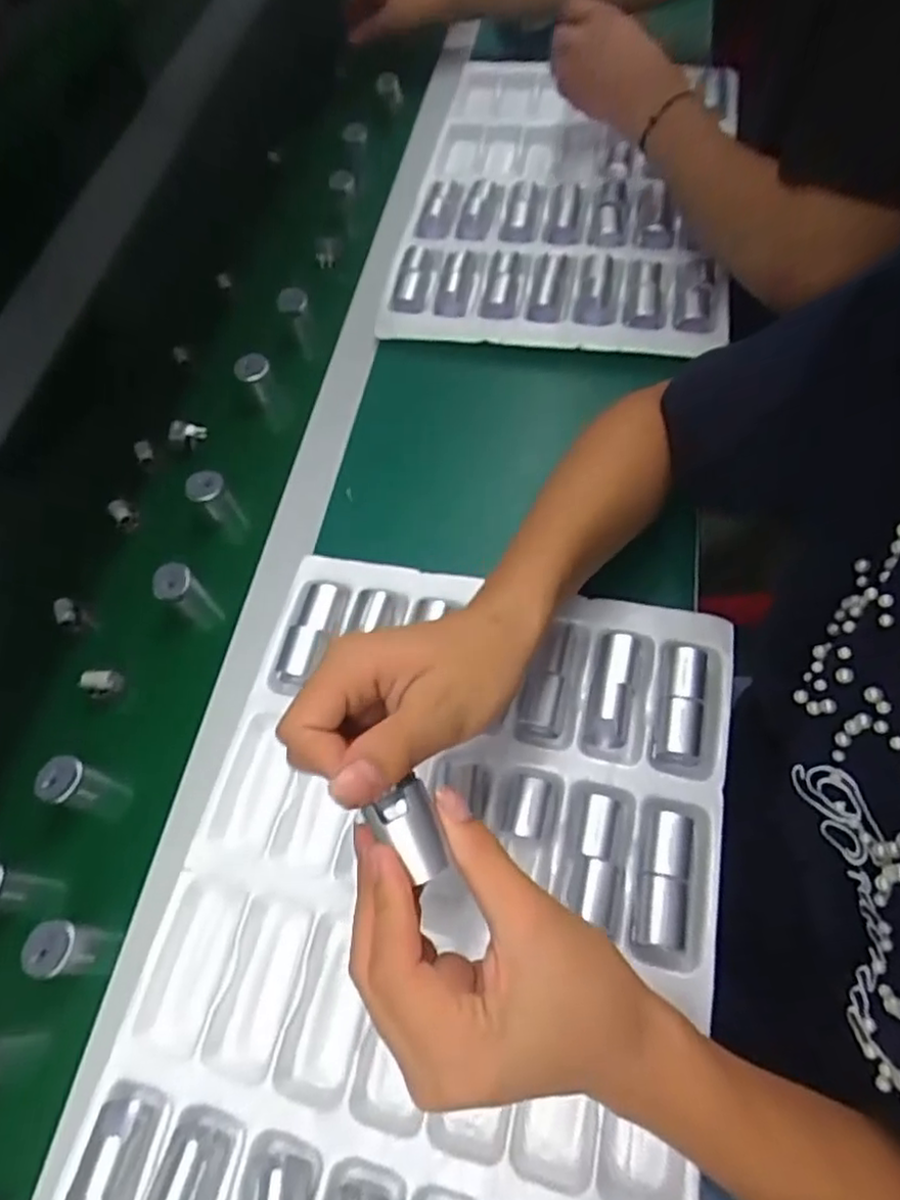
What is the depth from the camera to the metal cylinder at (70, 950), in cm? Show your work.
Edges: (21, 949), (118, 949)
Real span across the view ≈ 6.1 cm
Apparent span = 118 - 21 = 97 px
Focal length ≈ 700 px
Distance from the camera = focal length × real span / apparent span = 700 × 6.1 / 97 = 44.0 cm
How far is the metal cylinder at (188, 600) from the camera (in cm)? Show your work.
Edges: (159, 566), (210, 630)
Real span across the view ≈ 6.6 cm
Apparent span = √((210 - 159)² + (630 - 566)²) = 82 px
Distance from the camera = focal length × real span / apparent span = 700 × 6.6 / 82 = 56.3 cm
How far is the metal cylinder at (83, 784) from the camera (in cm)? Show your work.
Edges: (37, 774), (132, 799)
Real span across the view ≈ 7.0 cm
Apparent span = √((132 - 37)² + (799 - 774)²) = 98 px
Distance from the camera = focal length × real span / apparent span = 700 × 7.0 / 98 = 50.0 cm
